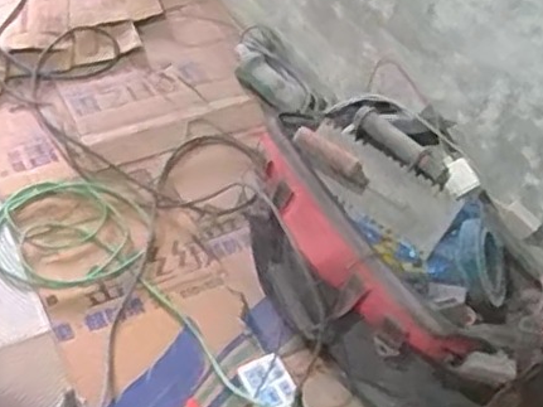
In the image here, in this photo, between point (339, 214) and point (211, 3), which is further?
point (211, 3)

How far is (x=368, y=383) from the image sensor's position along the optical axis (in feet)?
4.108

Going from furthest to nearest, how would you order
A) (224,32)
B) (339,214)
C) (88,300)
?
1. (224,32)
2. (88,300)
3. (339,214)

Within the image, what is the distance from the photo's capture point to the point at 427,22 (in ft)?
4.420

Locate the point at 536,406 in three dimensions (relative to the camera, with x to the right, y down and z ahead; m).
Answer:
(0.386, 0.295, 1.261)

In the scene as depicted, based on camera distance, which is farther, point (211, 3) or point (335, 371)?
point (211, 3)

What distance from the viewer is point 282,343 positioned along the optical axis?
1.342 metres

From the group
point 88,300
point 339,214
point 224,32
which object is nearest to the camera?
point 339,214

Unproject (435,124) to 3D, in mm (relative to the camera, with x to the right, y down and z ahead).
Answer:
(254, -127, 1282)

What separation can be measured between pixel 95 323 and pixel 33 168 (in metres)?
0.373

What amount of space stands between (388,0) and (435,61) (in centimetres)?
14.5

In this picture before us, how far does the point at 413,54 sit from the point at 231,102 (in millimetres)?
447

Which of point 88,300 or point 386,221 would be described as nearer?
point 386,221

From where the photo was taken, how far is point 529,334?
1172 millimetres

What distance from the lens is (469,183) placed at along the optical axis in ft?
4.026

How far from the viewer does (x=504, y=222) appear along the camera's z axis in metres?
1.284

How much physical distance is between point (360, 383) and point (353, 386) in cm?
3.1

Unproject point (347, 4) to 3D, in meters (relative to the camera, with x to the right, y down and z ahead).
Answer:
(0.142, -0.381, 1.522)

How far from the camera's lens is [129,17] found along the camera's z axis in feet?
5.952

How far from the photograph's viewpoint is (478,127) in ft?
4.355

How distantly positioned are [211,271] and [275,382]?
0.257m

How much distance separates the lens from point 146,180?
157.8 centimetres

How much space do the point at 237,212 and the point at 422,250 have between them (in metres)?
0.410
